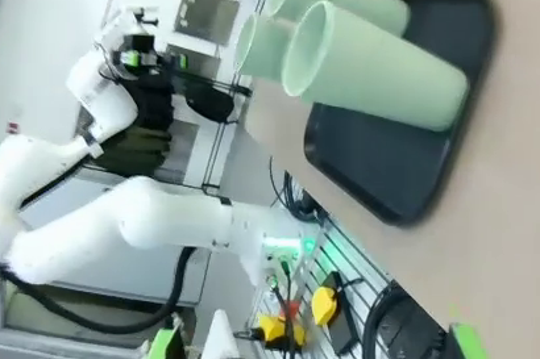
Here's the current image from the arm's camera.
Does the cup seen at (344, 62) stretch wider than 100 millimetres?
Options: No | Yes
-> No
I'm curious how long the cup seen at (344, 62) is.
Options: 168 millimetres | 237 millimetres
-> 168 millimetres
